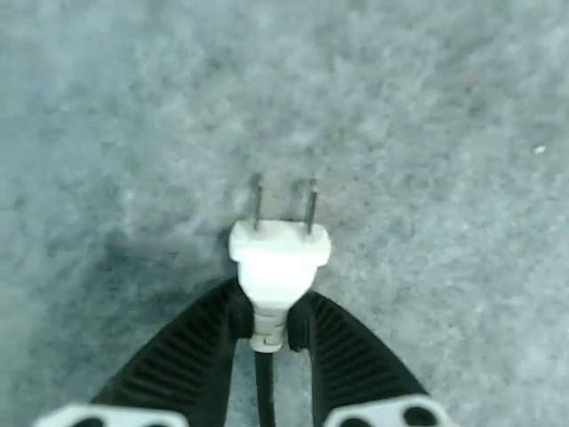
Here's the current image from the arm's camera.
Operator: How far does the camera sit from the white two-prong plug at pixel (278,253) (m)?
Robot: 0.112 metres.
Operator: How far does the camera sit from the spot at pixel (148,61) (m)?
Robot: 0.112 metres.
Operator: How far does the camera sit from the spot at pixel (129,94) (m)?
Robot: 0.116 metres.
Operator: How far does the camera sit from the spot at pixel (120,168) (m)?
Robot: 0.123 metres.
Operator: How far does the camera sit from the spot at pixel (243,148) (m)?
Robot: 0.120 metres.
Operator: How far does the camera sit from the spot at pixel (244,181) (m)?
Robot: 0.124 metres.
